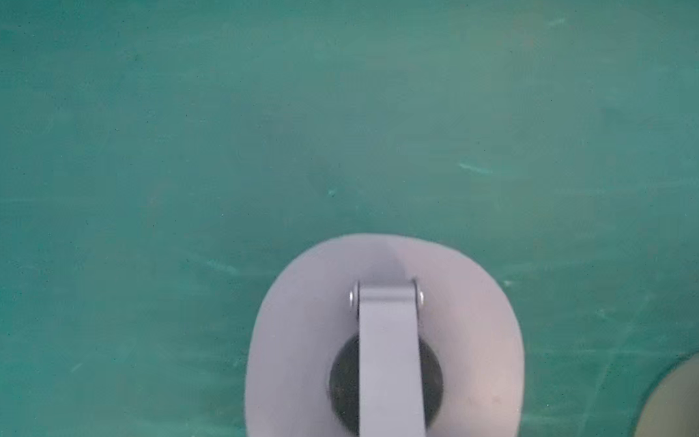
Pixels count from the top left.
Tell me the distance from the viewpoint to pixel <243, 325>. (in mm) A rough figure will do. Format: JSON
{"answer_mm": 130}
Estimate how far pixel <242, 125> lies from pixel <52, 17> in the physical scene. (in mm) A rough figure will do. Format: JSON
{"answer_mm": 66}
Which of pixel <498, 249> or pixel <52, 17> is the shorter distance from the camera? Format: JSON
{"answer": "pixel <498, 249>"}
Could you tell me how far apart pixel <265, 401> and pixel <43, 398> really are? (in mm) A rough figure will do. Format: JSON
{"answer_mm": 65}
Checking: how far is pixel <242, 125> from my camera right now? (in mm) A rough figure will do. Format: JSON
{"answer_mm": 142}
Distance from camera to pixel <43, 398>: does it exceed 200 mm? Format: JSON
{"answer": false}
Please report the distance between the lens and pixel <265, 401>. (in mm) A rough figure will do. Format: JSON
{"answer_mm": 124}
